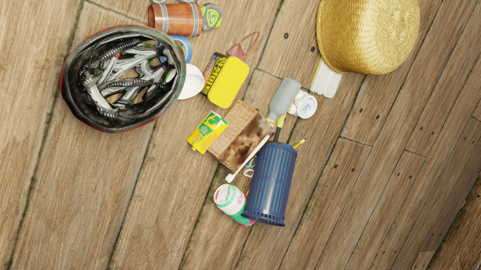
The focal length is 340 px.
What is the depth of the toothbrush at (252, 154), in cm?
99.5
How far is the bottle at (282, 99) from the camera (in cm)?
109.5
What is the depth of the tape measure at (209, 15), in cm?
88.7
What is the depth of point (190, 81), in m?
0.86
